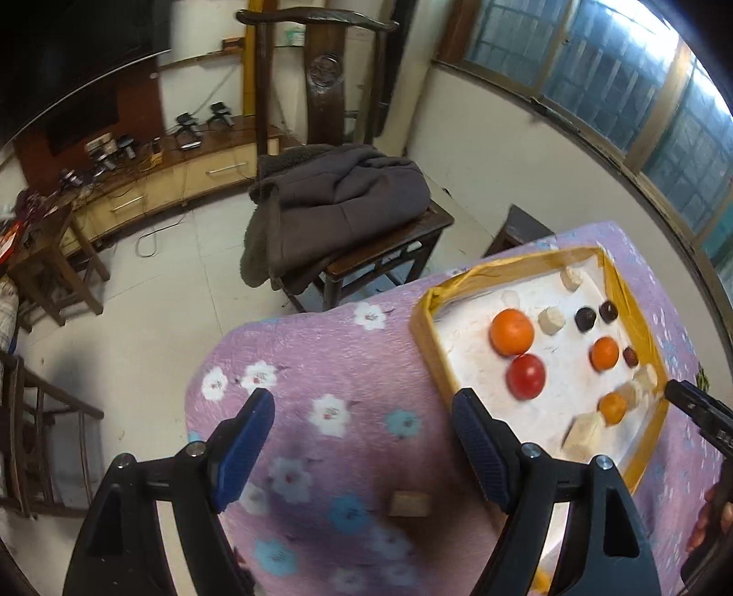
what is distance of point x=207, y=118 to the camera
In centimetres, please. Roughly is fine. Its depth is about 116 cm.
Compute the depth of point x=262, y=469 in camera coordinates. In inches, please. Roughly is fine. About 5 in.
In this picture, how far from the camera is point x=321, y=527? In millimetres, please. It's 113 mm away.
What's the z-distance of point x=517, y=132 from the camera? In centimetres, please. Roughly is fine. Depth: 106 cm.
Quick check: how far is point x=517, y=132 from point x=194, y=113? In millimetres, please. Around 1777 mm.
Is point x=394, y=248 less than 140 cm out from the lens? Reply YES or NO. YES.
